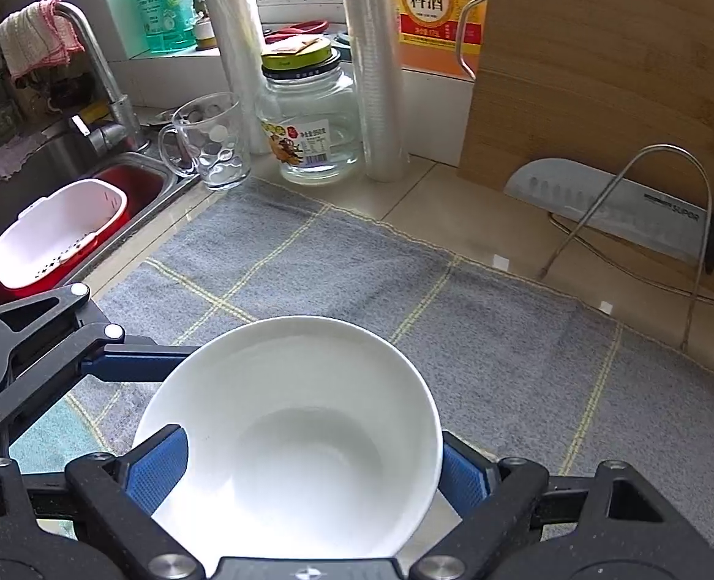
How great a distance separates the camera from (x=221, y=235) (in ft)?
1.430

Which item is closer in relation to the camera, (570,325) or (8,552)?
(8,552)

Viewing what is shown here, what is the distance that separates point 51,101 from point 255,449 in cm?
108.2

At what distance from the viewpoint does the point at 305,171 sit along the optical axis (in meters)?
0.476

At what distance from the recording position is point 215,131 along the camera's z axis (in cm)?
44.2

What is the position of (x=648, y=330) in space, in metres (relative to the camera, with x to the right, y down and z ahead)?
(0.240, 0.027, 0.317)

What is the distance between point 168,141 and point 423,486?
67.3 centimetres

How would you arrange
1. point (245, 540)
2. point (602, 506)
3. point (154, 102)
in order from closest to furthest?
point (602, 506) < point (245, 540) < point (154, 102)

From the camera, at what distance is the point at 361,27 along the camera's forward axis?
364mm

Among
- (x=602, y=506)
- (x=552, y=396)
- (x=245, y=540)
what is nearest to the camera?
(x=602, y=506)

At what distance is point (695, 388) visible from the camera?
0.276 metres

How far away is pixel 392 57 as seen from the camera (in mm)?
384

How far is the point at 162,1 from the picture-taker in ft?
1.905

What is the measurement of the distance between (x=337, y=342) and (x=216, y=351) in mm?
42

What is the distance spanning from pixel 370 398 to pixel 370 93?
344mm

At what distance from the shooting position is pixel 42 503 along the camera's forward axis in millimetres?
71

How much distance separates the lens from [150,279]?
40.3cm

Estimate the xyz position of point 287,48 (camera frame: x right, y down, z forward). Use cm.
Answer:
(-6.2, -23.9, 39.9)

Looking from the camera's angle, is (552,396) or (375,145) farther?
(375,145)

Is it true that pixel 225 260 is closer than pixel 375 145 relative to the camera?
Yes

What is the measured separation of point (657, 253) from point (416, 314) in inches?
7.94

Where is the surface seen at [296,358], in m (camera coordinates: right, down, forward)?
(-0.021, 0.024, 0.158)

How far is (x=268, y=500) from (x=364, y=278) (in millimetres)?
247
